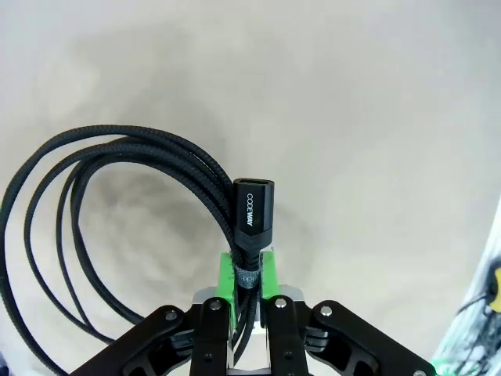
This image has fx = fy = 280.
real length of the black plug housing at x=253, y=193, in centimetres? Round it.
3 centimetres
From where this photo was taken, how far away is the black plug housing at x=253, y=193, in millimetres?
122 millimetres
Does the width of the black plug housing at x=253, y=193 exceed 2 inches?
No
